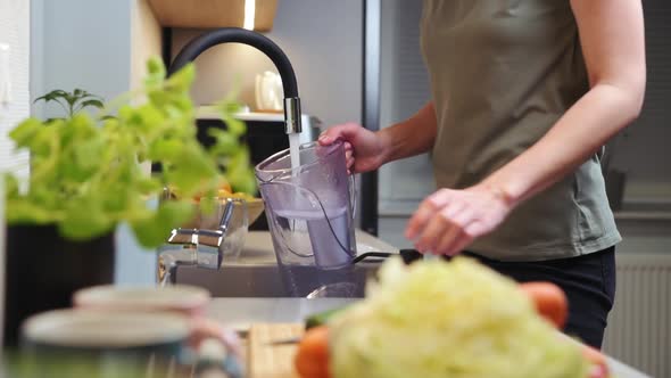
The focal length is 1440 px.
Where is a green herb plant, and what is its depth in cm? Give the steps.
Position in the image: (115, 158)
Endpoints: (8, 190), (245, 131)
Size in pixels = sqrt((245 - 8)^2 + (190 - 131)^2) = 244 px
True size ≈ 27.7 cm
Depth = focal length * true size / size in pixels = 1440 * 27.7 / 244 = 163.5 cm
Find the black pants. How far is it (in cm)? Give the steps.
Position in the image: (577, 287)
Endpoints: (464, 253), (612, 306)
Size in pixels = sqrt((612 - 464)^2 + (306 - 253)^2) = 157 px
True size ≈ 26.4 cm
Depth = focal length * true size / size in pixels = 1440 * 26.4 / 157 = 242.1 cm
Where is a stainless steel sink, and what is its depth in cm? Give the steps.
Position in the image: (280, 281)
Endpoints: (175, 279), (371, 277)
Size in pixels = sqrt((371 - 175)^2 + (279 - 277)^2) = 196 px
True size ≈ 38.5 cm
Depth = focal length * true size / size in pixels = 1440 * 38.5 / 196 = 282.9 cm
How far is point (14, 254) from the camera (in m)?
1.633
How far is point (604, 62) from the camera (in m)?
2.214
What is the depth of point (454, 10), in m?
2.515
